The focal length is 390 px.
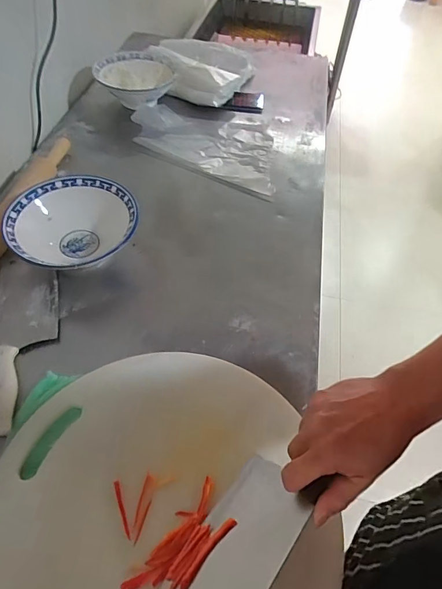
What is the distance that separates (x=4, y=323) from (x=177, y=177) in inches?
16.11

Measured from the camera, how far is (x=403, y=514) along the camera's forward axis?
44.8cm

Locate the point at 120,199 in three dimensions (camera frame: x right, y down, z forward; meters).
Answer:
(-0.163, -0.155, 0.641)

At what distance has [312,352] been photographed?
56.6 centimetres

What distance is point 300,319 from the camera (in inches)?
23.61

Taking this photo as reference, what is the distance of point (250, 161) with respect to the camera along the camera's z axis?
0.827 meters

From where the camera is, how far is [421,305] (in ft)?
6.194

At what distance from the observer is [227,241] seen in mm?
688

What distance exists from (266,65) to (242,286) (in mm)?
753

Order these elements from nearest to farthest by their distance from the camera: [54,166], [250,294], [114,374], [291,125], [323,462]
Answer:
1. [323,462]
2. [114,374]
3. [250,294]
4. [54,166]
5. [291,125]

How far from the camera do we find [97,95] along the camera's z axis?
922 millimetres

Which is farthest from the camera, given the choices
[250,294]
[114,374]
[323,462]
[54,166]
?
[54,166]

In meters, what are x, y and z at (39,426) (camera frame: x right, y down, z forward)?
(-0.216, 0.157, 0.468)

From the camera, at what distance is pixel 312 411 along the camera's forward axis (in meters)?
0.361

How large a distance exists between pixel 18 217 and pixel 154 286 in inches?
9.05

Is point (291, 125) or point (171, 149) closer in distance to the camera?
point (171, 149)

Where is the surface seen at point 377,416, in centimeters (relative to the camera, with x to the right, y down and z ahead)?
(13.5, 10.5, 33.9)

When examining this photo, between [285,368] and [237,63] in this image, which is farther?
[237,63]

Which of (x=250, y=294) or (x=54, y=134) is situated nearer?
(x=250, y=294)

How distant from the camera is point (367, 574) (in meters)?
0.447

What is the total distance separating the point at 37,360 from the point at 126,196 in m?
0.283

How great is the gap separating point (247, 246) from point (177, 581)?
49.1 centimetres

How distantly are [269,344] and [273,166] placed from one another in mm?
427
